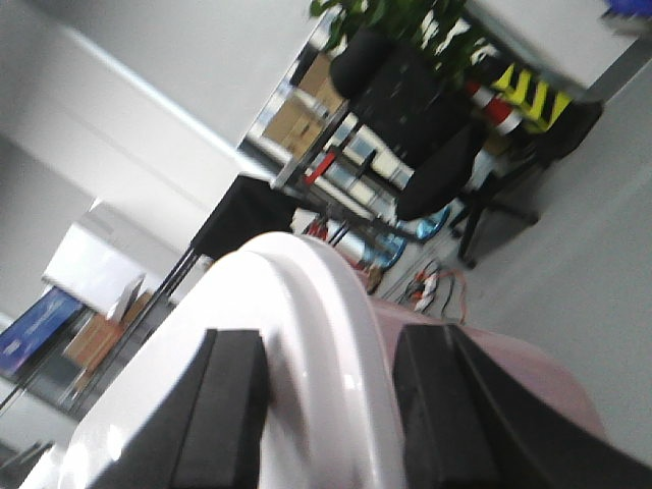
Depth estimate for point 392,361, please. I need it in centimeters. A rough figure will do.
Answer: Somewhere near 13 centimeters.
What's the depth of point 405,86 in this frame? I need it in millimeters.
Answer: I'd say 2615 millimeters.
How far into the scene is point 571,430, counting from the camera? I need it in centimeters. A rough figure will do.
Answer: Looks like 8 centimeters.
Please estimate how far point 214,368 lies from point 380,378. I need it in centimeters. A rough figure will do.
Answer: About 5 centimeters.
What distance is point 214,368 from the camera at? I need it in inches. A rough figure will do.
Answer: About 4 inches from the camera.
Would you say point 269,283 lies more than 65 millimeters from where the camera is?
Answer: Yes.
